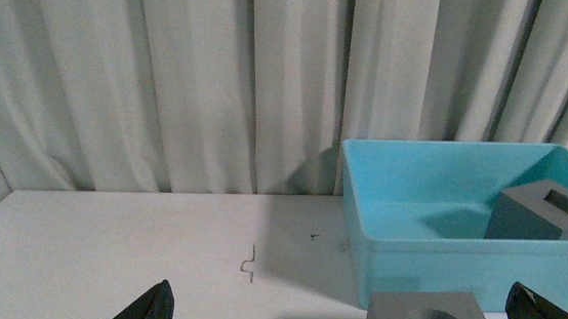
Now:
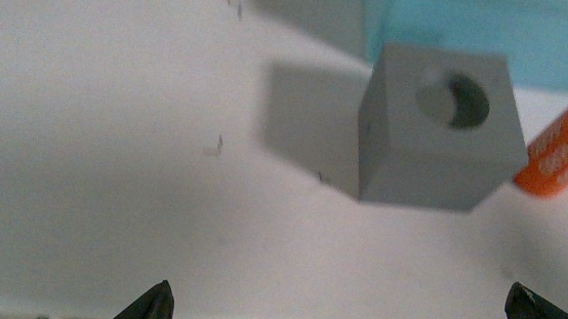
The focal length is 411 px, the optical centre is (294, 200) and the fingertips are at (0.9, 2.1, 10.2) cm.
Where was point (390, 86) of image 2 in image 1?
out of view
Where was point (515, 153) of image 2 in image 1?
out of view
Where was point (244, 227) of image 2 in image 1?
out of view
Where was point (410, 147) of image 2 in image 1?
out of view
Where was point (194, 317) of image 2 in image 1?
out of view
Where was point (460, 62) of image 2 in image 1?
[436, 301]
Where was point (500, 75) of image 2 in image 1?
[472, 308]
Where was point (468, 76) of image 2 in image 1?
[446, 312]
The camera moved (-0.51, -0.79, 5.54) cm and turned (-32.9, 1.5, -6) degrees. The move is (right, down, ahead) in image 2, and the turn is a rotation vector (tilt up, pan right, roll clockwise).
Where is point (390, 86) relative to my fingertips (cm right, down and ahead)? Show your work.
In image 1: out of view, so can't triangulate
Estimated depth ≈ 27.3 cm
Right of the camera = (x - centre x) * depth / focal length = (390 - 294) * 27.3 / 411 = 6.4 cm
Down from the camera = (y - centre y) * depth / focal length = (86 - 200) * 27.3 / 411 = -7.6 cm
From the fingertips = (right, down, depth) - fingertips = (6.4, -7.6, 27.3) - (0.9, 2.1, 10.2) = (5.5, -9.7, 17.1) cm
If I closed now, would that point be between the fingertips? no
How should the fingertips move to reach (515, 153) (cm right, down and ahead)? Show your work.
In image 1: out of view, so can't triangulate
Estimated depth ≈ 25.7 cm
Right of the camera ≈ 14.0 cm
Down from the camera ≈ -3.0 cm
From the fingertips = (right, down, depth) - fingertips = (14.0, -3.0, 25.7) - (0.9, 2.1, 10.2) = (13.1, -5.1, 15.5) cm
If I closed now, would that point be between the fingertips? no
